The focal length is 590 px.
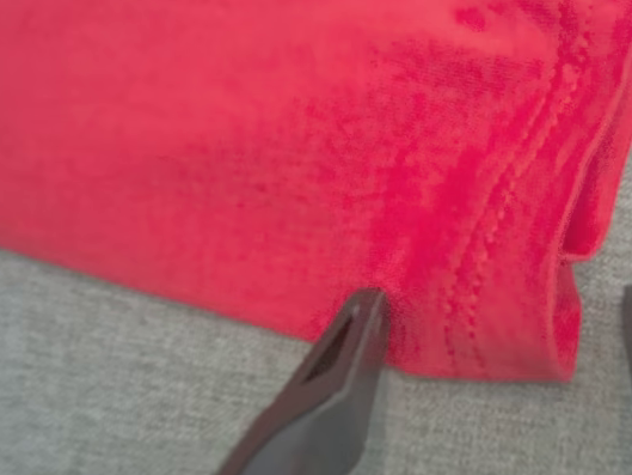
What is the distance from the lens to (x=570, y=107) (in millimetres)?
97

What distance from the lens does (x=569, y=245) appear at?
0.310 feet

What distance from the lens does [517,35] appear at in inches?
4.08

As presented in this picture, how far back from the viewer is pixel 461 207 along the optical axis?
0.323ft

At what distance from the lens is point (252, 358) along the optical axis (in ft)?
0.361

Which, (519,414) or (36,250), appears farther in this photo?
(36,250)

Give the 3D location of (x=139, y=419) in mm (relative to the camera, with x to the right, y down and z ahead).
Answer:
(-30, 32, 113)

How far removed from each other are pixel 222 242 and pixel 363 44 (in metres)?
0.044

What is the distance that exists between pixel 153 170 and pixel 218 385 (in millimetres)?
40

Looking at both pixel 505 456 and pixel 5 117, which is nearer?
pixel 505 456

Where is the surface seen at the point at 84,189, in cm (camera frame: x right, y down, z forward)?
(-4.0, -0.8, 12.0)

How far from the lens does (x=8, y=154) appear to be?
0.125 meters

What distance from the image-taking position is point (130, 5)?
12.6cm

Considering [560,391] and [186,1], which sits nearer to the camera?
[560,391]

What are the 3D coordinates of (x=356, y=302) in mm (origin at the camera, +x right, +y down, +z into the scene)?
(7, 11, 100)

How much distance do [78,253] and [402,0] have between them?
0.075 metres

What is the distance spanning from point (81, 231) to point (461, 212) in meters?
0.069

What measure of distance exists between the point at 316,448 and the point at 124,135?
68 mm

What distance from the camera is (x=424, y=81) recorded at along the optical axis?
0.106 meters

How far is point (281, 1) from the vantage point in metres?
0.119

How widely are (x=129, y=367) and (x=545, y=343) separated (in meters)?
0.073
